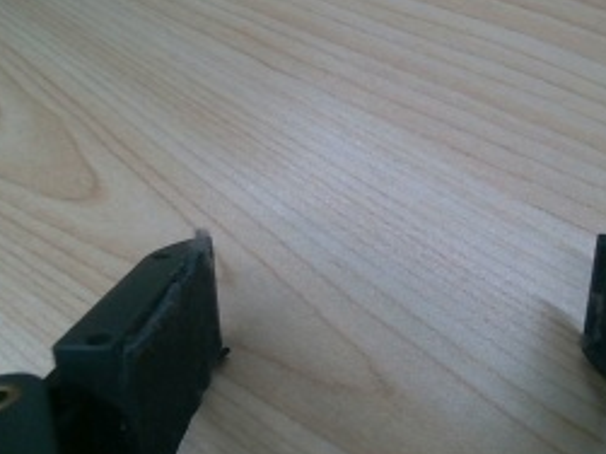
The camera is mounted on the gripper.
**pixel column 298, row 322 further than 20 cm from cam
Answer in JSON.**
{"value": false}

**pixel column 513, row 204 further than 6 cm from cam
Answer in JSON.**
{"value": true}

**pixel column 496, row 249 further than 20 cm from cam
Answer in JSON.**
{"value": false}

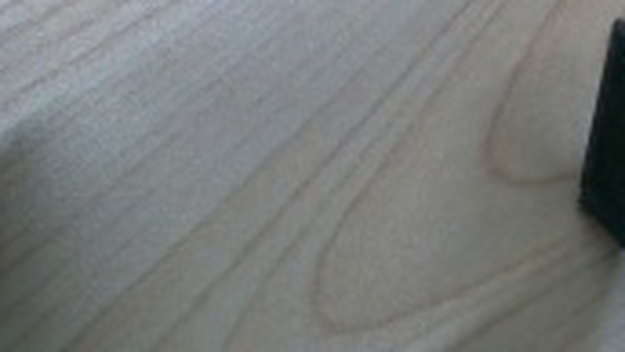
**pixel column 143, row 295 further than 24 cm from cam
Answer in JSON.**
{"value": false}

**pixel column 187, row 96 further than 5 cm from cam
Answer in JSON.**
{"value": true}

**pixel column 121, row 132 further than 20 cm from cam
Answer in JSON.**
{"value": false}

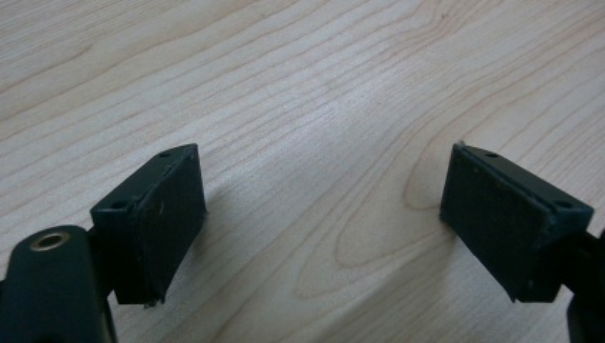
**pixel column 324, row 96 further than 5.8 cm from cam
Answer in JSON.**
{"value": true}

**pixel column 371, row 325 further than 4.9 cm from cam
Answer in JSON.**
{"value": true}

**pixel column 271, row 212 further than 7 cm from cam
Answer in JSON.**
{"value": true}

